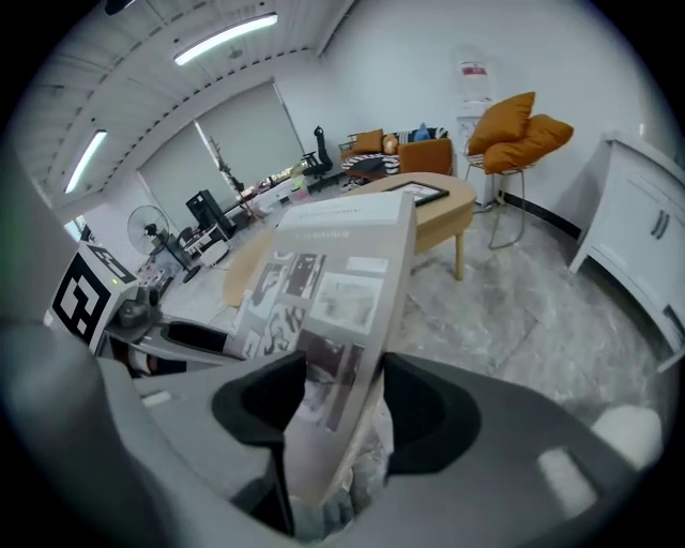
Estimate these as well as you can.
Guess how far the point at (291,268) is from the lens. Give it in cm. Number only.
12.9
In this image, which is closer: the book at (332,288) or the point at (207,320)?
book at (332,288)
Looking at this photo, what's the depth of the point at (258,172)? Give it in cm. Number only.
292.2
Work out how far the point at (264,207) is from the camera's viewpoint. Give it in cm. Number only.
298.4
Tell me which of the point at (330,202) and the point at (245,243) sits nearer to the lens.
point at (330,202)
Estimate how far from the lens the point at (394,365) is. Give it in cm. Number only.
7.5
